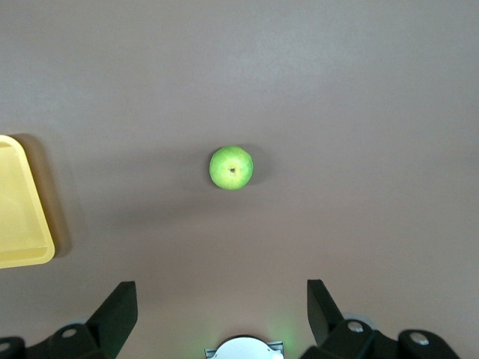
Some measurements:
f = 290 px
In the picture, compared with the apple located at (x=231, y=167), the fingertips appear lower.
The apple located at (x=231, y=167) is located 347 millimeters from the end effector's fingertips.
